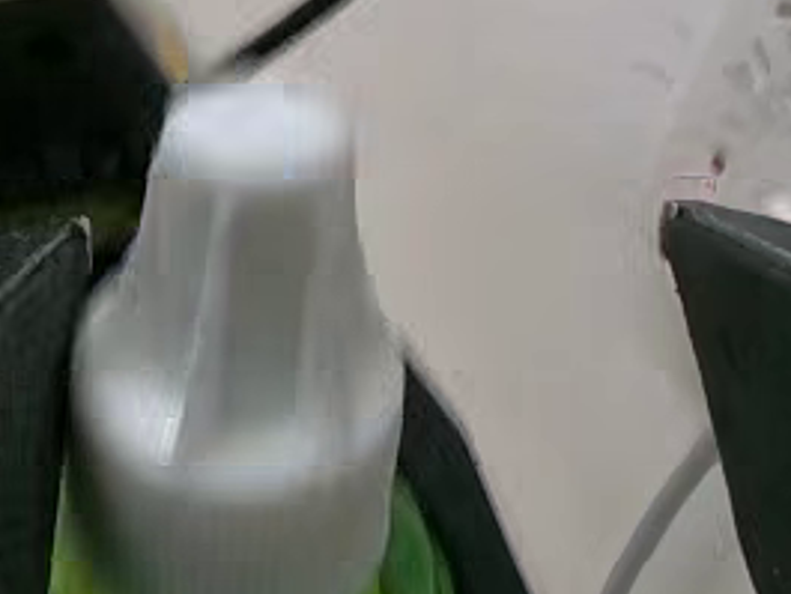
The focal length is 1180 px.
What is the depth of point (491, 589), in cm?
11.5
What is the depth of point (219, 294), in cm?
8.2
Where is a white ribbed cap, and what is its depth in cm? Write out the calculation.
Position in the image: (225, 314)
Endpoints: (71, 361), (402, 381)
Span in the image = √((402 - 71)² + (381 - 361)²) = 332 px
Real span ≈ 2.5 cm
Depth = focal length · real span / span in the image = 1180 · 2.5 / 332 = 8.9 cm
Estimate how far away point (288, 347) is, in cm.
8.2
